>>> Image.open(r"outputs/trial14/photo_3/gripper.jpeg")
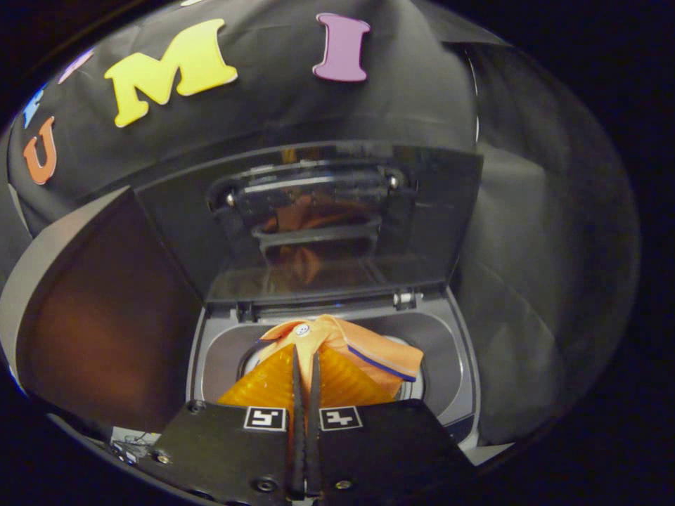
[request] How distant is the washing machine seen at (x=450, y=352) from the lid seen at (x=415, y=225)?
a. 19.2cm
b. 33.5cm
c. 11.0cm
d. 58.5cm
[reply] a. 19.2cm
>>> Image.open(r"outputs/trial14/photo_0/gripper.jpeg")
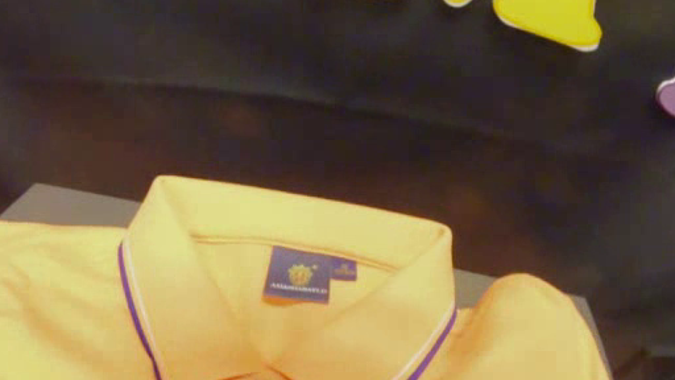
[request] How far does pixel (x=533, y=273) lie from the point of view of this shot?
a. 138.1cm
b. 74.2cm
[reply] b. 74.2cm
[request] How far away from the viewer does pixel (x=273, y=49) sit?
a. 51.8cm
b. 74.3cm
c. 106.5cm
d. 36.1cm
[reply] a. 51.8cm
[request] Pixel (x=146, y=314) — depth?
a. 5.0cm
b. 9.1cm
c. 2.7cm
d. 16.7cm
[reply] d. 16.7cm
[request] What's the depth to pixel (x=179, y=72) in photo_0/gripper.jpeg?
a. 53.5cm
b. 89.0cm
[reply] a. 53.5cm
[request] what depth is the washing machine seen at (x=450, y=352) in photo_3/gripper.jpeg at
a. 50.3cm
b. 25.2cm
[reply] b. 25.2cm
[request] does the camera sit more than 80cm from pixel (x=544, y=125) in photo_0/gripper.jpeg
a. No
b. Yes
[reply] a. No
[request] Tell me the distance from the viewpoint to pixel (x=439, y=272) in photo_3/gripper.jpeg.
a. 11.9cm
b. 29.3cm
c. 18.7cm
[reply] b. 29.3cm
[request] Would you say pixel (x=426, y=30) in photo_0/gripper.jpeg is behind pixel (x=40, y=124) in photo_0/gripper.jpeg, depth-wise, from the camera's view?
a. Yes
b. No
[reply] b. No
